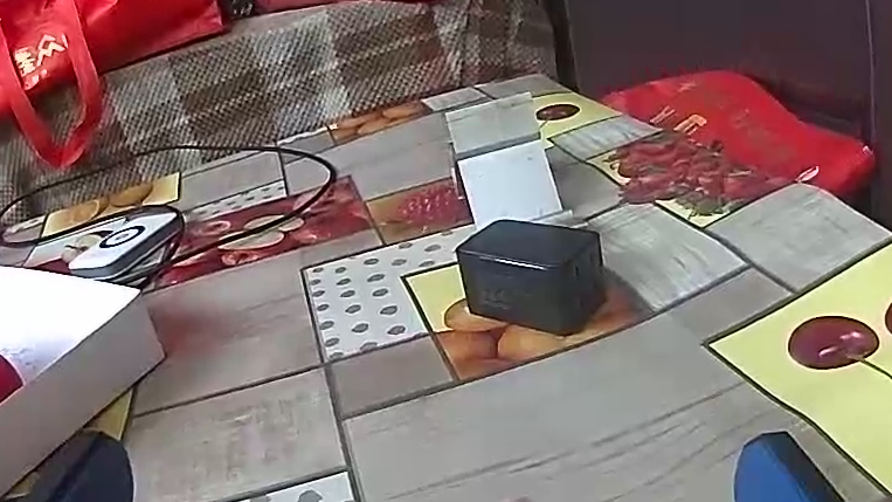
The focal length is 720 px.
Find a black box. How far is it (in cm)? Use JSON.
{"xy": [536, 275], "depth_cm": 32.4}
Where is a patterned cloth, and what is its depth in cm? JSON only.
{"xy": [296, 69], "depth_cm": 81.5}
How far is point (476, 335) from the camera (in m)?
0.346
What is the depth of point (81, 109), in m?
0.772
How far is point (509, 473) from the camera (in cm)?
24.9
